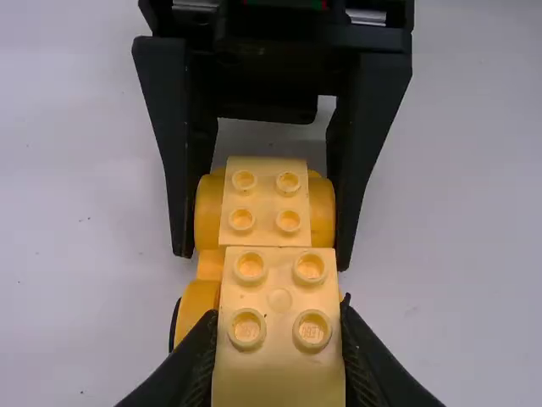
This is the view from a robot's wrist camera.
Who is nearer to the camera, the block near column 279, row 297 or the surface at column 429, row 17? That would be the block near column 279, row 297.
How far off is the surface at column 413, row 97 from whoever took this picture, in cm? About 21.3 cm from the camera.
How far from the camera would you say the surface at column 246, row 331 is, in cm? Maybe 8.9 cm.
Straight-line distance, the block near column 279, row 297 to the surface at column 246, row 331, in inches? About 0.5 in apart.
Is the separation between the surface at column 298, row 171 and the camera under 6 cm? No
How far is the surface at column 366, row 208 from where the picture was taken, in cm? 16.8 cm or so.
